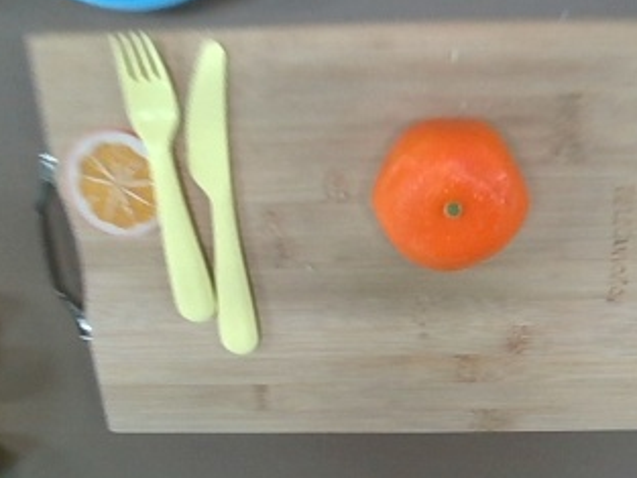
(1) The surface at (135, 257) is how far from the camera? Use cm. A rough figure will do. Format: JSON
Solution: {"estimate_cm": 45}
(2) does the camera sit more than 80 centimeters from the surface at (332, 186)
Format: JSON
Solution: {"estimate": false}
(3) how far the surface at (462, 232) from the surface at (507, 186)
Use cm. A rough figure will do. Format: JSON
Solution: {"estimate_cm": 3}
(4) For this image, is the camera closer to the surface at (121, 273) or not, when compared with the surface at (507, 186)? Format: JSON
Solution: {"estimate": false}
